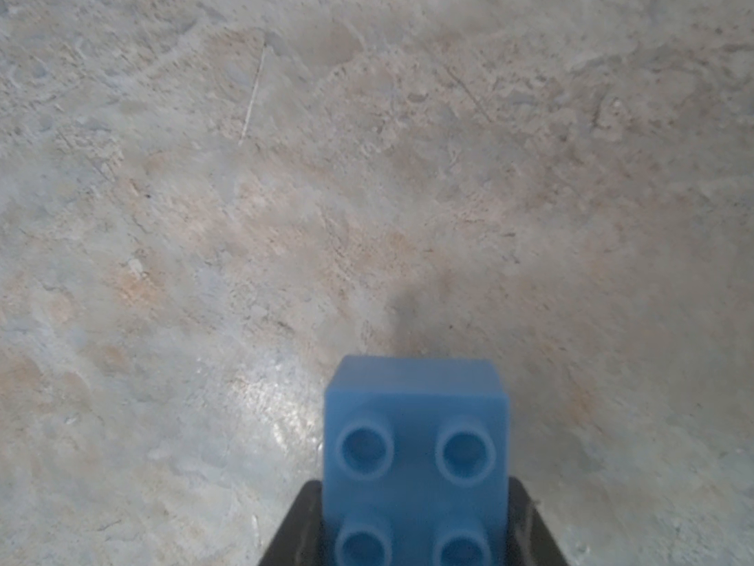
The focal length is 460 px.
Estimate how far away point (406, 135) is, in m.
0.117
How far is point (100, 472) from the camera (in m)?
0.126
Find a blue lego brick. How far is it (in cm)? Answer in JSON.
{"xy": [416, 421], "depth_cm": 7.8}
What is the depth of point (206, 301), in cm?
12.2
